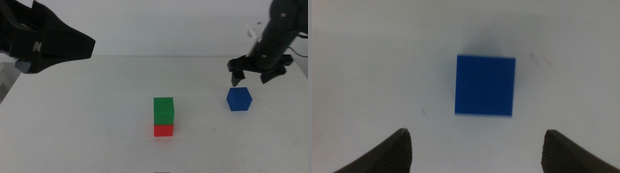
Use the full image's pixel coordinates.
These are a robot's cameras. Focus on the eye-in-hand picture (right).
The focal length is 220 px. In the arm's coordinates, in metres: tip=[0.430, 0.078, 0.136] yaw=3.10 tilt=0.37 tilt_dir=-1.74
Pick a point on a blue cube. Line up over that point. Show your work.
Blue cube: at (485, 86)
Spot straight below the gripper: (465, 118)
Offset right in the image: about 0.015 m
Offset up in the image: about 0.034 m
Image right, in the arm's axes = (cos(yaw), sin(yaw)) = (cos(3.10), sin(3.10)) = (-0.999, 0.042)
Image up, in the arm's axes = (-sin(yaw), cos(yaw)) = (-0.042, -0.999)
Move = offset right * image right + offset up * image up = 0.015 * (-0.999, 0.042) + 0.034 * (-0.042, -0.999) = (-0.016, -0.033) m
Target = tip + move = (0.430, 0.078) + (-0.016, -0.033) = (0.414, 0.045) m
Distance to move = sqrt((-0.016)^2 + (-0.033)^2) = 0.037 m
Lined up already (within 0.02 m)? 0.037 >= 0.02, so no
